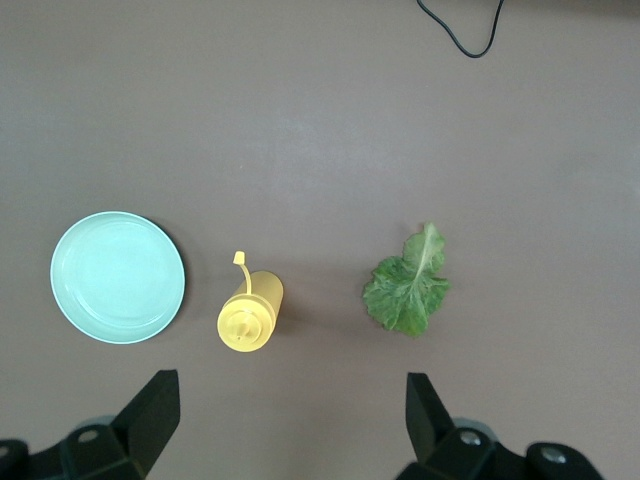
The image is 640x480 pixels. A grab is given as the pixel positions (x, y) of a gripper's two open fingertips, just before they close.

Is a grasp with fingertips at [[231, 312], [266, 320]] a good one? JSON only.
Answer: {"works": false, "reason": "too_narrow"}

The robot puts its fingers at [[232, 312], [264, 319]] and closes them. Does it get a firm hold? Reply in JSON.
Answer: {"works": false, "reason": "too_narrow"}

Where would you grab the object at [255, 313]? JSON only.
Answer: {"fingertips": [[217, 308], [280, 323]]}

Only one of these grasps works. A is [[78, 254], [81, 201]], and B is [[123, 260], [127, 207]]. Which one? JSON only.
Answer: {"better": "B", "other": "finger_hits_object"}

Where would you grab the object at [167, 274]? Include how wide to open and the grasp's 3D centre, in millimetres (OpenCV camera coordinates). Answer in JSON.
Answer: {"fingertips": [[96, 209], [119, 263]], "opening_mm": 88, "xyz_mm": [-323, -8, 579]}

